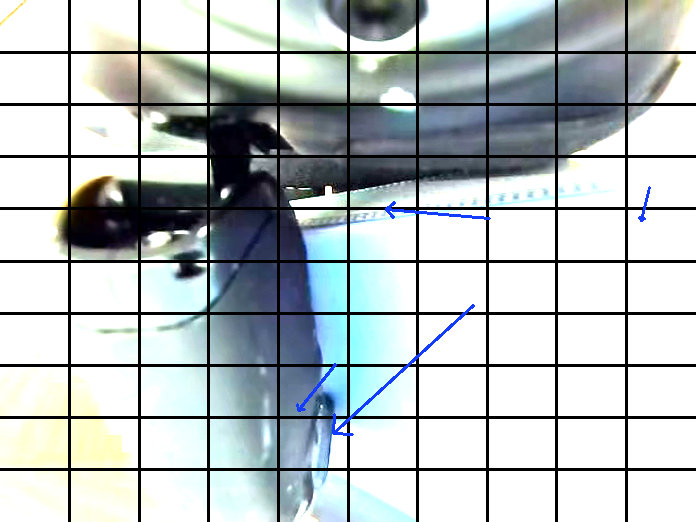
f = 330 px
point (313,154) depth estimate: 0.06 metres
